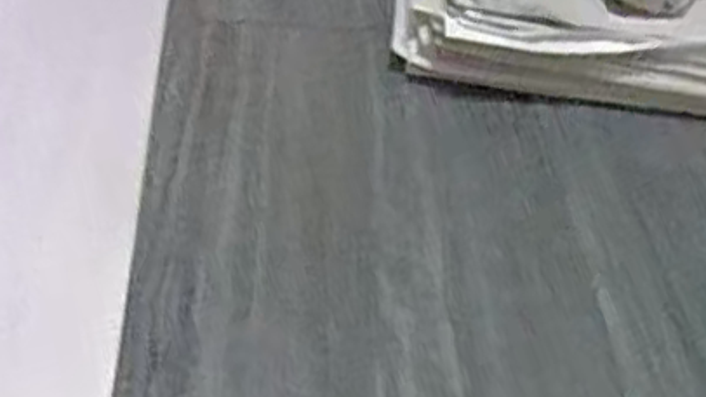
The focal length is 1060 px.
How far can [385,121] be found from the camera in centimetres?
120.0

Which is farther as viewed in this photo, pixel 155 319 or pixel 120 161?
pixel 120 161

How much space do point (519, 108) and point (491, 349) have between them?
400 millimetres

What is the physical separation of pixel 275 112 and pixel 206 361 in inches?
14.55

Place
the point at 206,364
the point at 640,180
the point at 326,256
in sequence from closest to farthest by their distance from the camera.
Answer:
the point at 206,364, the point at 326,256, the point at 640,180

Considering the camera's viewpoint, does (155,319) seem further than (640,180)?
No

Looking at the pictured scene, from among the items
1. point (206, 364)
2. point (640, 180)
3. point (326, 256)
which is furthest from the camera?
point (640, 180)

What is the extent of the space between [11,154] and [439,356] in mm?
458

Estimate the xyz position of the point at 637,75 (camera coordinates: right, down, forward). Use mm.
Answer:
(343, -147, 1250)

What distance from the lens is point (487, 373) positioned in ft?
2.917

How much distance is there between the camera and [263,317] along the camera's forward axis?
929 mm

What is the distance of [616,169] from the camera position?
114.5 cm

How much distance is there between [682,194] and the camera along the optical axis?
3.698ft

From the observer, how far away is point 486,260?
101.1cm

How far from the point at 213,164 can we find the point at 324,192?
0.378 ft

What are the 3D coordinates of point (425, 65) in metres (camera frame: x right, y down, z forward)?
(0.085, -0.156, 1.229)

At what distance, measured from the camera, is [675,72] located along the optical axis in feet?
4.107

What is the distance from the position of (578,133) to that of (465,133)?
0.436 feet

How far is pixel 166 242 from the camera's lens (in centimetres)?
98.1

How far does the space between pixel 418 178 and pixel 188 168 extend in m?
0.237

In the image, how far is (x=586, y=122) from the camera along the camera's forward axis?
1.220m

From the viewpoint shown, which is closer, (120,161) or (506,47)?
(120,161)

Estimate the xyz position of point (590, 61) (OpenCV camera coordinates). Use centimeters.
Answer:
(28.4, -16.3, 124.5)
